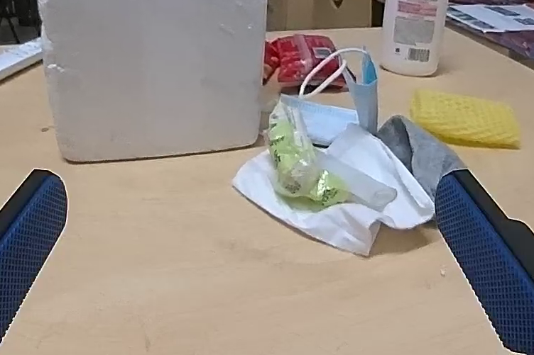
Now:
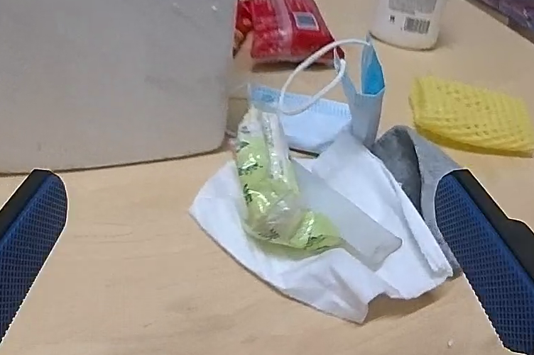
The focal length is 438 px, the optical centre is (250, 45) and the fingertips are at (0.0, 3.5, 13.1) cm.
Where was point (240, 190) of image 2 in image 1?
[272, 165]
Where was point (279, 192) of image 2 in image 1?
[300, 153]
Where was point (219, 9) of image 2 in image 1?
[253, 28]
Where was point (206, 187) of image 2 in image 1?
[245, 166]
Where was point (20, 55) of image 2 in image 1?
[106, 61]
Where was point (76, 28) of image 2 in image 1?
[150, 41]
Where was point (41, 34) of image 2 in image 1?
[124, 45]
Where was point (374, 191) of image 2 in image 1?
[375, 161]
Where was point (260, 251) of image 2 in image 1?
[288, 206]
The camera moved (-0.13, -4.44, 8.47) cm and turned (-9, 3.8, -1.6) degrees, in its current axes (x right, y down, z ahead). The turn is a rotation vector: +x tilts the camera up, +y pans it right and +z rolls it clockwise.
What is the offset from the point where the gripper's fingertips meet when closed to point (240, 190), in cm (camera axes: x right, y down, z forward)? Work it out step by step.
In image 1: (272, 165)
Lens distortion: small
Corrected for the turn = (272, 165) rotated by (9, -3.8, 1.6) degrees = (240, 94)
Parallax in y = 94 − 190 = -96 px
Pixels from centre = 94 − 45 = 49 px
Depth = (focal length × move down − pixels from centre × move ahead) / parallax = (438 × (-4.44) − 49 × 8.47) / (-96) = (-1944.72 − 415.03) / (-96) = -2359.75 / (-96) = 24.6 cm
Right of the camera ≈ -0.6 cm
Down from the camera ≈ 8.5 cm
Offset = (right, down, depth) − fingertips = (-0.6, 8.5, 24.6) − (0.0, 3.5, 13.1) = (-0.6, 5.0, 11.5) cm
Between the fingers? no
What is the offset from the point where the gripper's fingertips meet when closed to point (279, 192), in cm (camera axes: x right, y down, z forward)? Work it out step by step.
In image 1: (300, 153)
Lens distortion: small
Corrected for the turn = (300, 153) rotated by (9, -3.8, 1.6) degrees = (268, 83)
Parallax in y = 83 − 192 = -109 px
Pixels from centre = 83 − 45 = 38 px
Depth = (focal length × move down − pixels from centre × move ahead) / parallax = (438 × (-4.44) − 38 × 8.47) / (-109) = (-1944.72 − 321.86) / (-109) = -2266.58 / (-109) = 20.8 cm
Right of the camera ≈ 1.4 cm
Down from the camera ≈ 7.2 cm
Offset = (right, down, depth) − fingertips = (1.4, 7.2, 20.8) − (0.0, 3.5, 13.1) = (1.4, 3.7, 7.7) cm
Between the fingers? no
